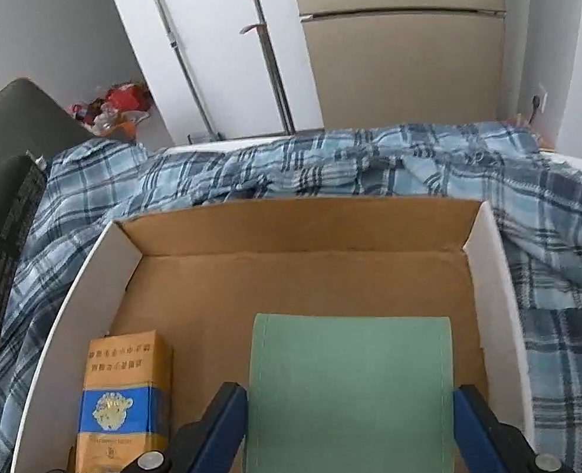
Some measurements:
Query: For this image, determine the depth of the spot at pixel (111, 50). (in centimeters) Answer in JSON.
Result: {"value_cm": 265.1}
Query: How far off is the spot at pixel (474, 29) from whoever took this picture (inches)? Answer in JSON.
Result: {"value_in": 28.7}
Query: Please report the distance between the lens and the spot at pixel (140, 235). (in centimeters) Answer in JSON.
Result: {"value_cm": 24.2}
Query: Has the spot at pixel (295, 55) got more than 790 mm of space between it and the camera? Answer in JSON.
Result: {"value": true}
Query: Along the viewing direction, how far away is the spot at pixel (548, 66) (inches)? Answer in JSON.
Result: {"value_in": 36.0}
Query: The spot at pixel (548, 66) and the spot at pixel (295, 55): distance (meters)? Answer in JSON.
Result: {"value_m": 0.965}
